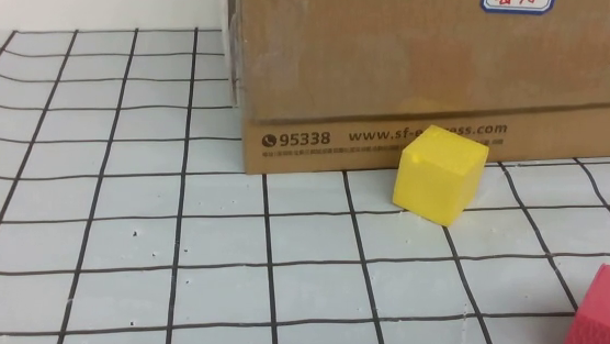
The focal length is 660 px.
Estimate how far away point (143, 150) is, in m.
0.424
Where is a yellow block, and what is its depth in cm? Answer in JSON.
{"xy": [440, 172], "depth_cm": 35.1}
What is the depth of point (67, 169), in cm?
40.6
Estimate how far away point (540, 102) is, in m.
0.385
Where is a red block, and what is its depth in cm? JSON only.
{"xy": [608, 326], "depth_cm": 26.9}
